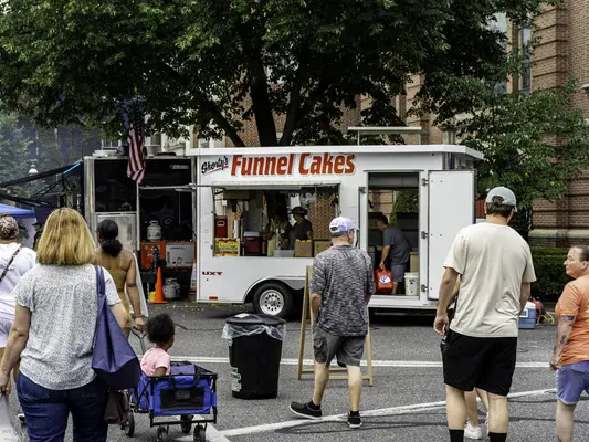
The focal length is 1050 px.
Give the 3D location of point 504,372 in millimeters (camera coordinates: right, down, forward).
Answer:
(1360, 984, 6826)

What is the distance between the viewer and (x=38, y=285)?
17.4 feet

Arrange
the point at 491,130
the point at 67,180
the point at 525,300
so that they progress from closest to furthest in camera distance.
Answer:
the point at 525,300, the point at 491,130, the point at 67,180

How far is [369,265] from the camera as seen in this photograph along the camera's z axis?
914cm

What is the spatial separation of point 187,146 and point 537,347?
1182 inches

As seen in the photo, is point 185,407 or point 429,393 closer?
point 185,407

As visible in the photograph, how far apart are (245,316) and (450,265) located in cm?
369

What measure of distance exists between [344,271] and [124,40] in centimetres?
1209

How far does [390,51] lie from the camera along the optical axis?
20.6m

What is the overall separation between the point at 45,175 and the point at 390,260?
11915mm

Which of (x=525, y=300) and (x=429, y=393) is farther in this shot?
(x=429, y=393)

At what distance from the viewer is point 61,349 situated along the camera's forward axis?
5217 millimetres

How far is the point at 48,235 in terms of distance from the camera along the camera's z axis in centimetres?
535

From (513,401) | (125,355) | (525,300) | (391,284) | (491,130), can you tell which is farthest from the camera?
(491,130)

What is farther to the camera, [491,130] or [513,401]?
[491,130]

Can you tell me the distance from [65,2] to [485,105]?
8.60 metres

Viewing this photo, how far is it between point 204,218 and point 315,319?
8.93 meters

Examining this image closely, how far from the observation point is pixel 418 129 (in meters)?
17.8

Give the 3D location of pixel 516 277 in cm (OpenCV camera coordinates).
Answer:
(145, 37, 689)

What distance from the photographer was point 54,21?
19.9m

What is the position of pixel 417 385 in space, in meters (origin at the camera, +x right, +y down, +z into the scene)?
(1.30, 1.74, 11.17)

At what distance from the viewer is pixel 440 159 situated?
54.3 ft

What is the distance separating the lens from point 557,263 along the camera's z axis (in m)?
21.1
